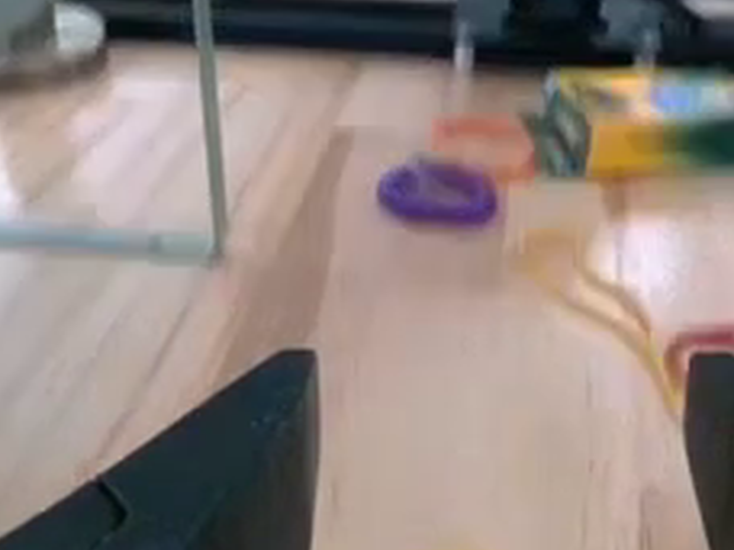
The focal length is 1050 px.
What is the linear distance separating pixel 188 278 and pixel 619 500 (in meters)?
0.188

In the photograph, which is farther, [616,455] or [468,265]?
[468,265]

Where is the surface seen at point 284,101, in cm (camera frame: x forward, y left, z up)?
(56.7, 4.4, 9.5)

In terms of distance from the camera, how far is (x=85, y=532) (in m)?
0.070

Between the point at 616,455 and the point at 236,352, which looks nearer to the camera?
the point at 616,455

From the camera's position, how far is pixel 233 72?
1.996 feet

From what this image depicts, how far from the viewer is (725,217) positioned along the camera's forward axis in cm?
45.0

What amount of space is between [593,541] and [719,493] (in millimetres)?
198

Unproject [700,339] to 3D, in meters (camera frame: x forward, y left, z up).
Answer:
(0.370, -0.120, -0.023)

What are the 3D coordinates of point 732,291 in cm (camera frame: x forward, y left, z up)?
(39.9, -14.2, -0.6)

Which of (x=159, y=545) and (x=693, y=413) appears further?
(x=693, y=413)

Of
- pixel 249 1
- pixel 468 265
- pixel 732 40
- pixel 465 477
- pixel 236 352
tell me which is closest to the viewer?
pixel 465 477

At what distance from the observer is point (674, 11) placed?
2.032 ft

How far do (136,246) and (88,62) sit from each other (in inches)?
8.43

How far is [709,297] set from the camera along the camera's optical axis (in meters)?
0.394

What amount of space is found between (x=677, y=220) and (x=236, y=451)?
0.397 metres

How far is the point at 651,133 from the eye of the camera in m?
0.484

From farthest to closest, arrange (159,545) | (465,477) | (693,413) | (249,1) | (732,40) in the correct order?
(249,1)
(732,40)
(465,477)
(693,413)
(159,545)

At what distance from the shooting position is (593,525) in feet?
0.955

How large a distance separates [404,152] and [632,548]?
269 millimetres

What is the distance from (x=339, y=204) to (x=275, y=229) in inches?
1.41

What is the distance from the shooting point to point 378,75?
60.2 centimetres

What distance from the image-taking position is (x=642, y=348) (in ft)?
1.195
